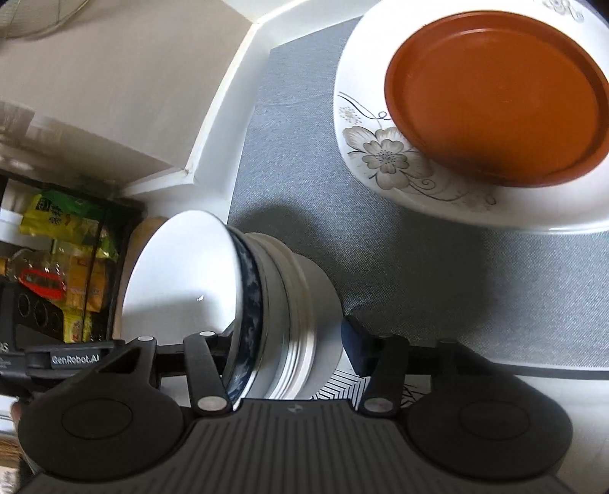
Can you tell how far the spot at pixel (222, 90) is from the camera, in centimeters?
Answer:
It's 26.4cm away.
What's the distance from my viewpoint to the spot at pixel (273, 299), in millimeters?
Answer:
The spot at pixel (273, 299) sits about 119mm away.
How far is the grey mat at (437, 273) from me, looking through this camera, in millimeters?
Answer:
The grey mat at (437, 273) sits about 145mm away.
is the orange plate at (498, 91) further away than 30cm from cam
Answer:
Nope
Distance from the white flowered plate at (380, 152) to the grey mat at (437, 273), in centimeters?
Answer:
That's roughly 7.7cm.
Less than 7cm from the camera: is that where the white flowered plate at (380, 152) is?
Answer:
Nope
